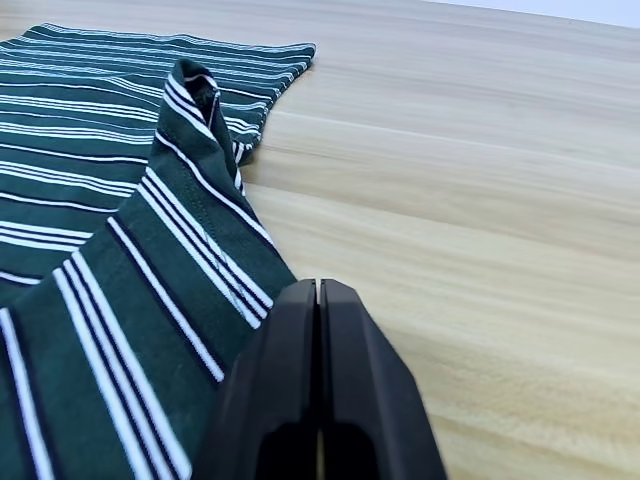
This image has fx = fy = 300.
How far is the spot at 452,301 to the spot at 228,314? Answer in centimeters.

8.2 centimeters

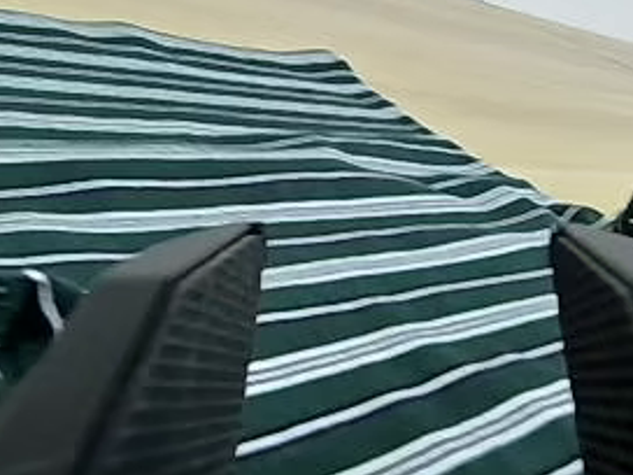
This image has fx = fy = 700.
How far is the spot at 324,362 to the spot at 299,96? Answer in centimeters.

22.2 centimeters

